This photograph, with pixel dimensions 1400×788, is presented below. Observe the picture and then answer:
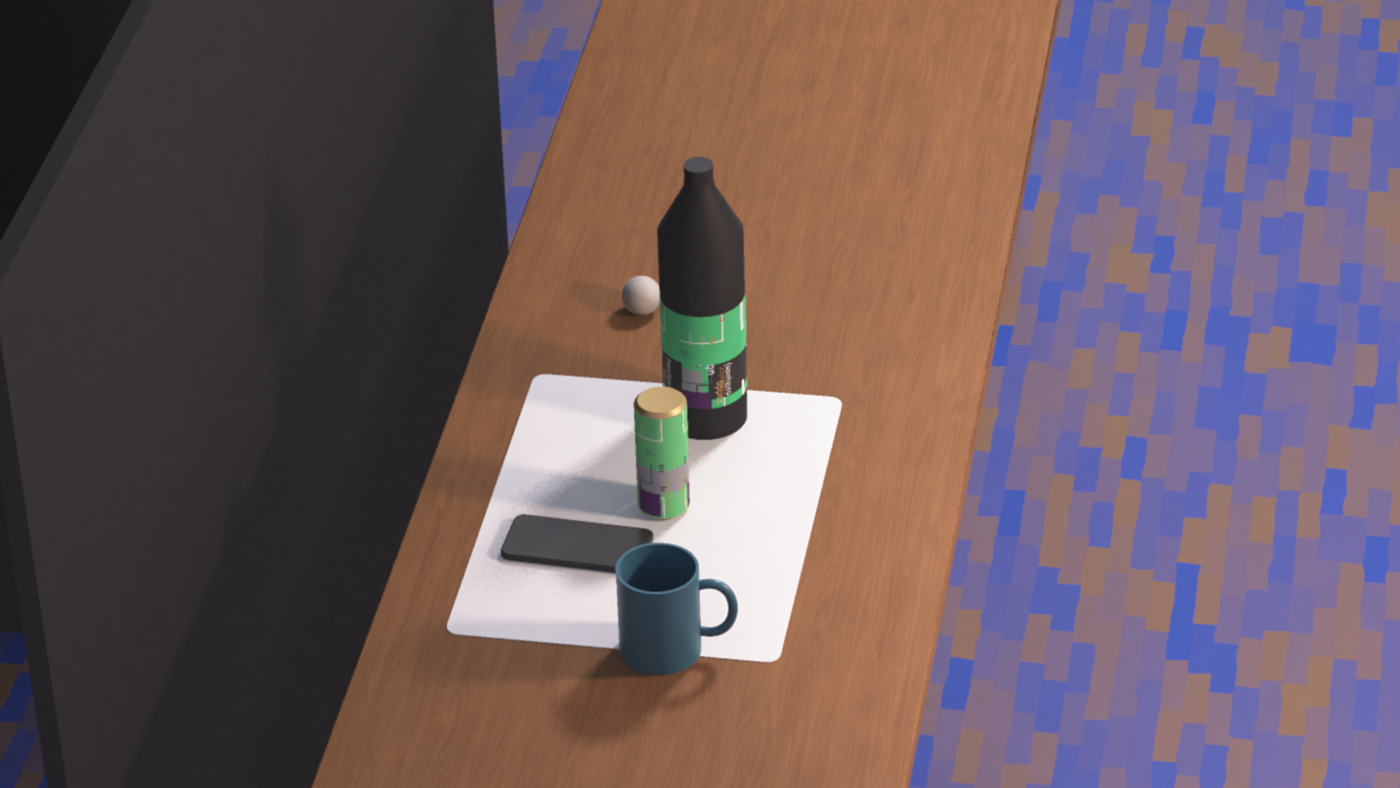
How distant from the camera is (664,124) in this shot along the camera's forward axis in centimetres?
485.5

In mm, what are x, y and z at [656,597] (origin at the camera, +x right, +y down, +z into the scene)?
(-41, 194, 3981)

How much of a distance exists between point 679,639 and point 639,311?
599 mm

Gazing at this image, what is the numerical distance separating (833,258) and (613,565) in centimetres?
60.3

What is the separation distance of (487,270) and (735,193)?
0.967 meters

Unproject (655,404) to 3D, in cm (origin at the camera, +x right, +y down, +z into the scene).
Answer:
(-4.4, 1.0, 417.1)

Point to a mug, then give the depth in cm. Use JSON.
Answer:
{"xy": [664, 608], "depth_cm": 398.9}

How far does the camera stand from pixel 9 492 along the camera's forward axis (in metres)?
3.711

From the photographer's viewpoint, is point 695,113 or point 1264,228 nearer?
point 695,113

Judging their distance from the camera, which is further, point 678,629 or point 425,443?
point 425,443

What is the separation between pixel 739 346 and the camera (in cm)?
430.2

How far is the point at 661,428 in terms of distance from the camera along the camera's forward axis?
13.667 ft

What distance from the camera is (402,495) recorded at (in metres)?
5.229

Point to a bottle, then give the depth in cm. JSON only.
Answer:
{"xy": [704, 304], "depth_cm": 424.8}

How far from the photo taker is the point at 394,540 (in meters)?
5.204

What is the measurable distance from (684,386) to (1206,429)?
4.916ft

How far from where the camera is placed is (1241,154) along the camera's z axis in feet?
20.324

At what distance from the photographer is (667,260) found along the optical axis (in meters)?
4.235

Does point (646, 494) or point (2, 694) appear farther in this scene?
point (2, 694)
